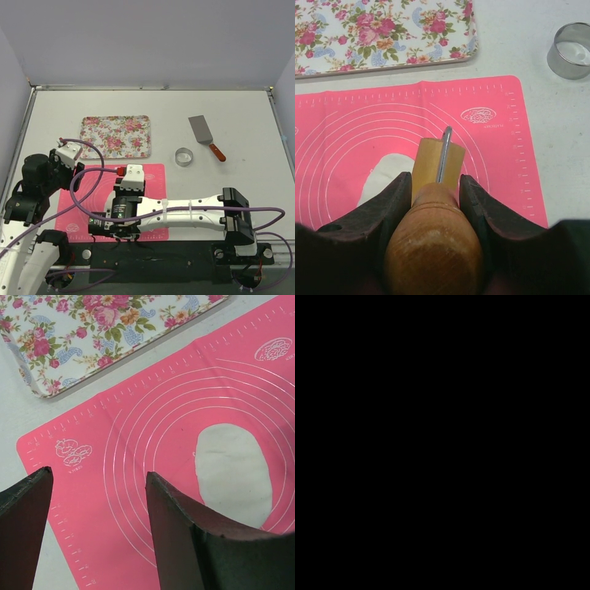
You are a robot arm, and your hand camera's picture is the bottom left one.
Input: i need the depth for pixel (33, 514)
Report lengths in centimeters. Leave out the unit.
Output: 10.8
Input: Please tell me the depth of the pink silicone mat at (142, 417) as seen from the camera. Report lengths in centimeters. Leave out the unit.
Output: 33.0
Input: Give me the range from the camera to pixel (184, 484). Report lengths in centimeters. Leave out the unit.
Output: 31.8
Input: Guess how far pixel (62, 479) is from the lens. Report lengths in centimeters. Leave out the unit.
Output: 31.6
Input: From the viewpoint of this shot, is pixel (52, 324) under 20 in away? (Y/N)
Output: Y
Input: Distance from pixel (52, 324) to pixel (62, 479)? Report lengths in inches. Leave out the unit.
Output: 8.2
